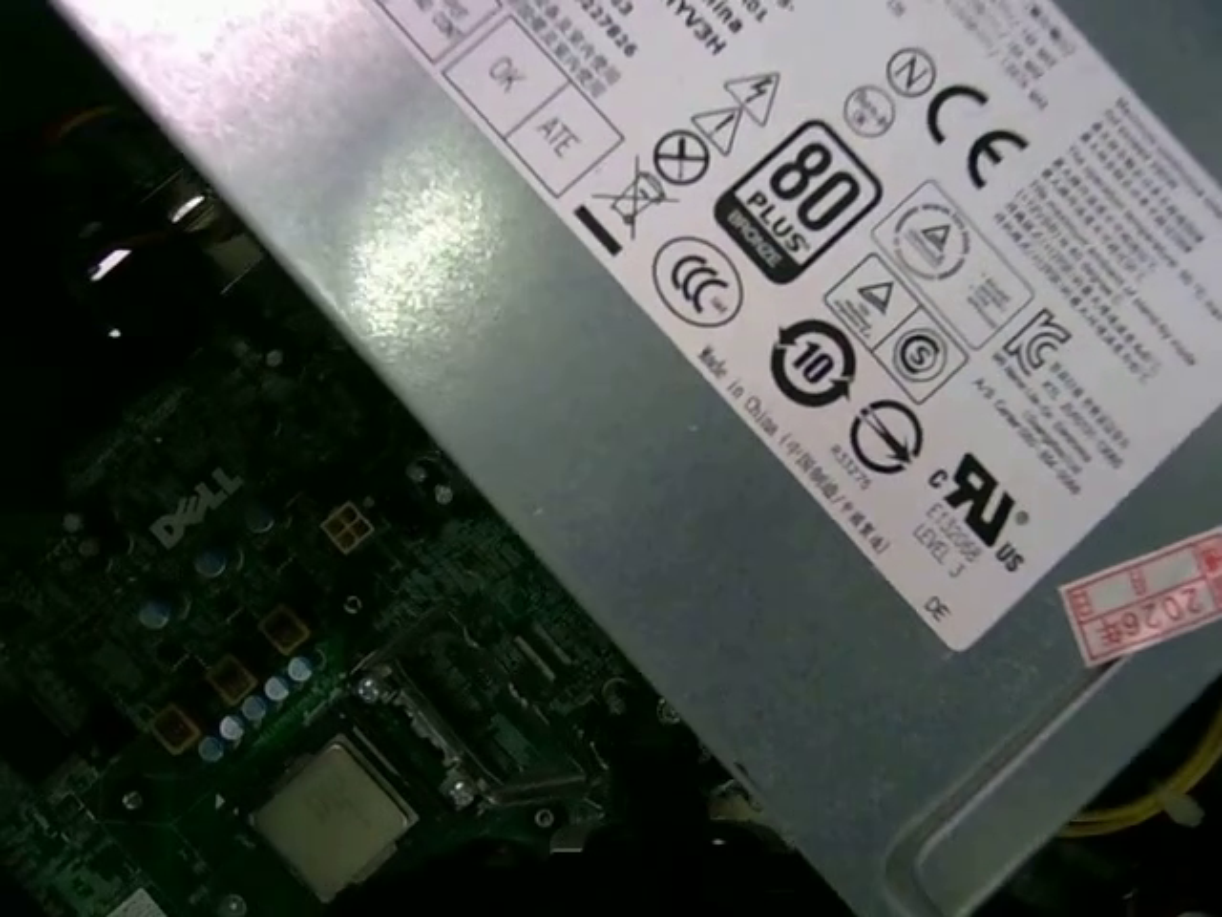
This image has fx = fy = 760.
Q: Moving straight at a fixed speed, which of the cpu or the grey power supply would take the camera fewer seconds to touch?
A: the grey power supply
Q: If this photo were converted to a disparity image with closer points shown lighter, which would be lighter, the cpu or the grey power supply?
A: the grey power supply
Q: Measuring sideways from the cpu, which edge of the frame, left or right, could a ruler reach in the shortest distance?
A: left
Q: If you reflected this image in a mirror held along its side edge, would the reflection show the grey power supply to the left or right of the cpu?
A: left
